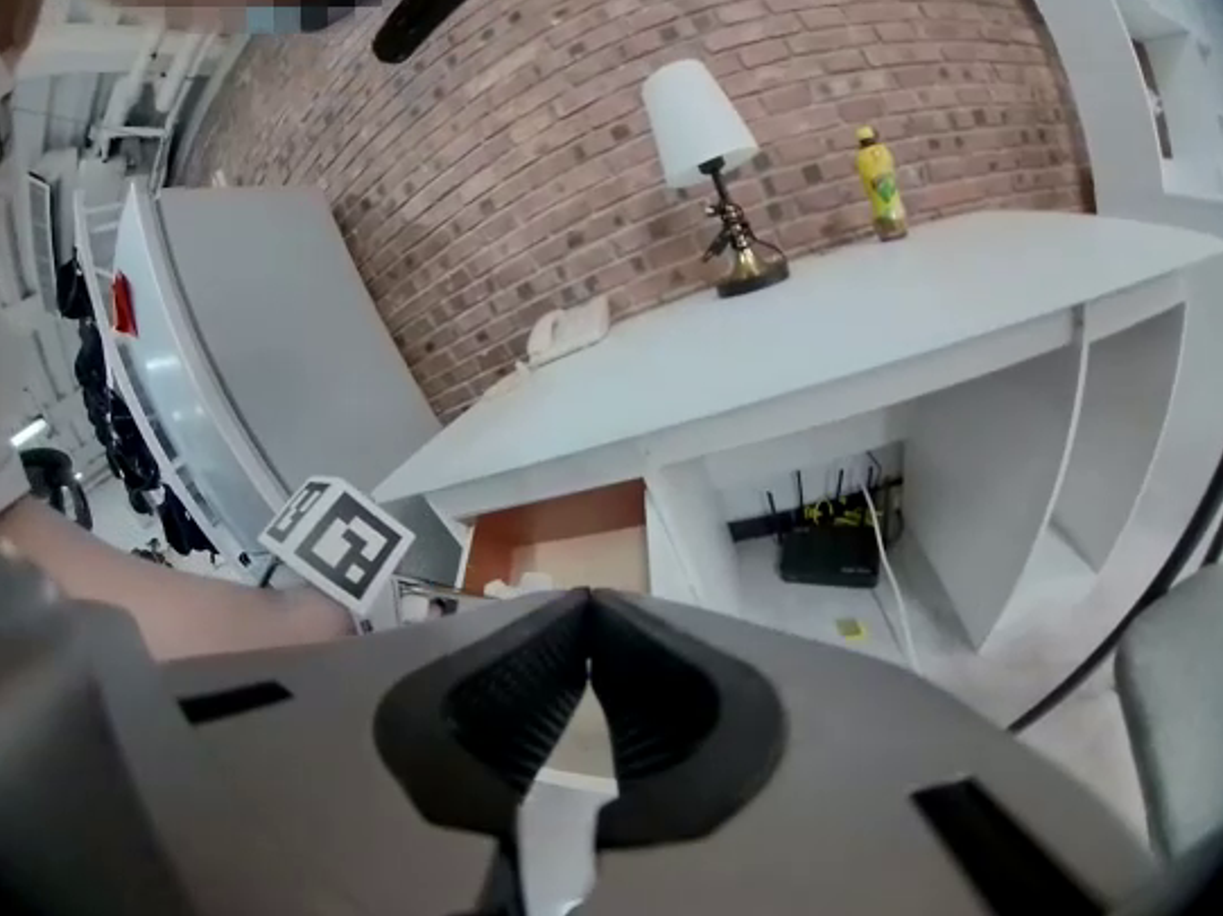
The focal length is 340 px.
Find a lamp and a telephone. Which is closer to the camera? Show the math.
Lamp: at (699, 134), depth: about 40.2 cm
Telephone: at (559, 331), depth: about 71.7 cm
Comparison: 40.2 < 71.7
Closer: lamp
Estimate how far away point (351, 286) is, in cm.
79.5
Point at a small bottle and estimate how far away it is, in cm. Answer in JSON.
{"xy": [875, 163], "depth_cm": 41.8}
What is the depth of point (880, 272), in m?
0.34
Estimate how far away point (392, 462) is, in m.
0.80
